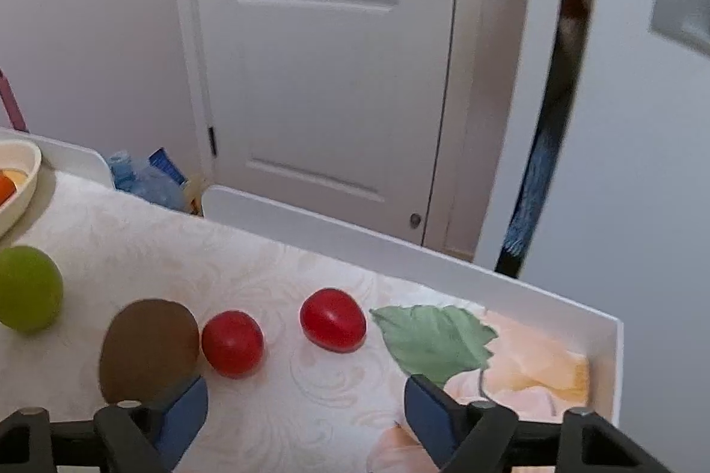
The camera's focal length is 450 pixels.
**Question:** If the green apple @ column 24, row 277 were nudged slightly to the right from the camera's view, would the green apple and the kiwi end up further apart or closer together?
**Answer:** closer together

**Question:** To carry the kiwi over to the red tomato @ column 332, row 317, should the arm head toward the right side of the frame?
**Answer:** yes

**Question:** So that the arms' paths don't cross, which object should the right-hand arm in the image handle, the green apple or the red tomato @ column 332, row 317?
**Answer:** the red tomato

